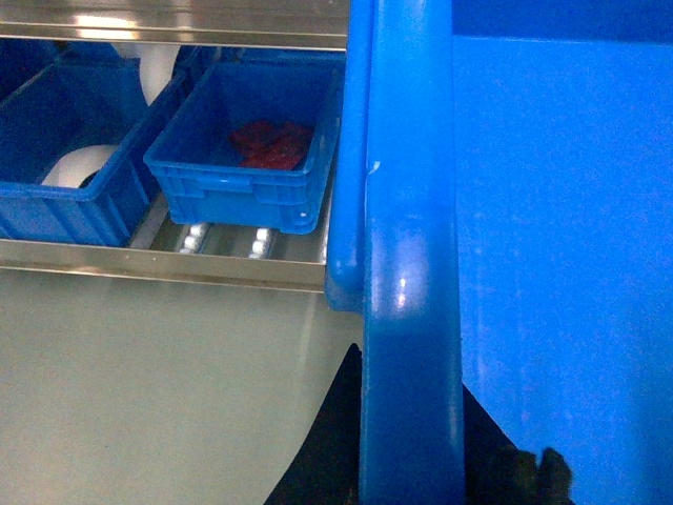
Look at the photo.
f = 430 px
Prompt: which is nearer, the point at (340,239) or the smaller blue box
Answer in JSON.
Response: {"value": "point at (340,239)"}

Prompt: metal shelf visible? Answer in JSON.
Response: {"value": true}

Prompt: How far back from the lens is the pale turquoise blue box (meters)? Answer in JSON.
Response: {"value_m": null}

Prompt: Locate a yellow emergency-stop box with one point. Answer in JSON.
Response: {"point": null}

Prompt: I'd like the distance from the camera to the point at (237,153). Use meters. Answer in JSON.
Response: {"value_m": 1.112}

